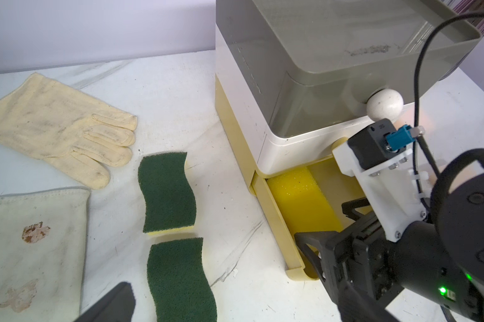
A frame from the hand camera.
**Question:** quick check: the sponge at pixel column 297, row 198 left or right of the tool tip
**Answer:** The lateral correction needed for the sponge at pixel column 297, row 198 is to the right.

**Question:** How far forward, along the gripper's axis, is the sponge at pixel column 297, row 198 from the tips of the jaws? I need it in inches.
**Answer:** Ignoring sideways offset, the sponge at pixel column 297, row 198 is ahead of the fingertips along the gripper's axis by 8.0 in.

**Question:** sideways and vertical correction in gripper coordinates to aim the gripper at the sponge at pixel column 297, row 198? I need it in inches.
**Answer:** The in-plane displacement from the gripper axis to the sponge at pixel column 297, row 198 amounts to 3.5 in to the right and 3.3 in down.

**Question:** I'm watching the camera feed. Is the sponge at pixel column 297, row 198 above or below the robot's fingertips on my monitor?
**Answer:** In the camera image, the sponge at pixel column 297, row 198 is above the robot's fingertips.

